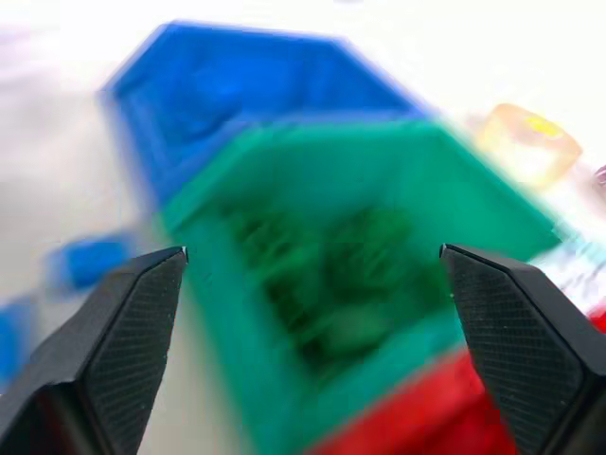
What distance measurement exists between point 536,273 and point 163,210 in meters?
0.152

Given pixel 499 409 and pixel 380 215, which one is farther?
pixel 380 215

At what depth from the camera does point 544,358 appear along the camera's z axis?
6.2 cm

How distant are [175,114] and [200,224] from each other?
106 mm

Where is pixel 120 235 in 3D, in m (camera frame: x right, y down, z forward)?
(-0.094, 0.004, 0.198)

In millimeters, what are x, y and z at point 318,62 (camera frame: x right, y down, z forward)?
(17, -133, 299)

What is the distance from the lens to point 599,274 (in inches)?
7.17

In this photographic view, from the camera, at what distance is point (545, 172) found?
1.288ft

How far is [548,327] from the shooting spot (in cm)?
6.2

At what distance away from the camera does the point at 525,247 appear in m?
0.208

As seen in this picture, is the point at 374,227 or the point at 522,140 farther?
the point at 522,140

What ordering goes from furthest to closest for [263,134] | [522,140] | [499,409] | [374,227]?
[522,140]
[374,227]
[263,134]
[499,409]

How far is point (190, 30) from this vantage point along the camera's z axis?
229 millimetres

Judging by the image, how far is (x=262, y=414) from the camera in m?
0.123

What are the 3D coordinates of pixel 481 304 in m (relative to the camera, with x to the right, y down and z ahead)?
(0.041, 0.017, 0.083)

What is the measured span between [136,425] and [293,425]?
6.0cm

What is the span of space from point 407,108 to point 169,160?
0.156 meters

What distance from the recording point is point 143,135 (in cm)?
20.2

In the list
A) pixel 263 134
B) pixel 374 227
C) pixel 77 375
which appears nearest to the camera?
pixel 77 375

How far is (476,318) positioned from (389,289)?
138 millimetres

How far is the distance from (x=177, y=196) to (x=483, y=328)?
0.136 meters

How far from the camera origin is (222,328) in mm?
146

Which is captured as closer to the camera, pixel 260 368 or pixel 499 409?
pixel 499 409
